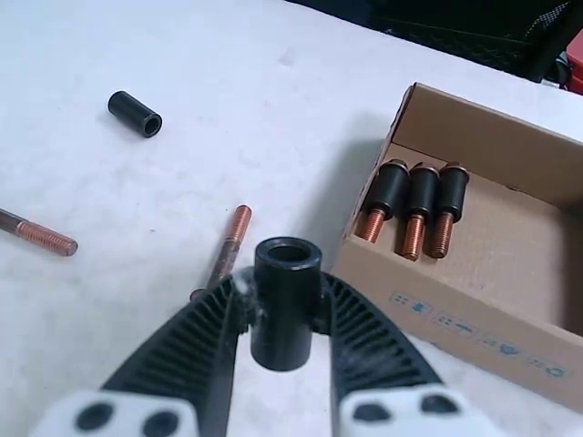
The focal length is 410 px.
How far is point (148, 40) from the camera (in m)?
0.332
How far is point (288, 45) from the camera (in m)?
0.348
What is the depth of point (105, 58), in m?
0.312
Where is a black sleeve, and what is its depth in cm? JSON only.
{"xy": [287, 314], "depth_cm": 12.1}
